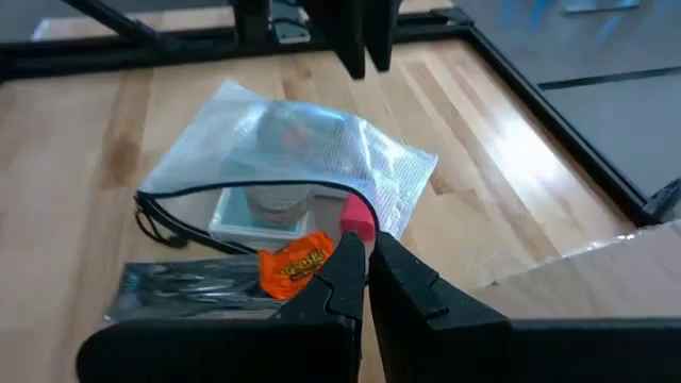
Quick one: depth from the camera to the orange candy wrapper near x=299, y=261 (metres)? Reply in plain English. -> The z-distance from the camera to the orange candy wrapper near x=299, y=261 is 0.314 metres.
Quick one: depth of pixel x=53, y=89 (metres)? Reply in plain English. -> The z-distance from the camera to pixel x=53, y=89 is 0.492 metres.
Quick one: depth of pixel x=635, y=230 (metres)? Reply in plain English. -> The z-distance from the camera to pixel x=635, y=230 is 0.369 metres.
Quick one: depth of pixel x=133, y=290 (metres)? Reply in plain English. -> The z-distance from the camera to pixel x=133, y=290 is 0.307 metres.
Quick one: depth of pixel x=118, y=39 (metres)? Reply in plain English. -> The z-distance from the camera to pixel x=118, y=39 is 0.536 metres.
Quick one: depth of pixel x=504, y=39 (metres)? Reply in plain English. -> The z-distance from the camera to pixel x=504, y=39 is 2.463 metres.
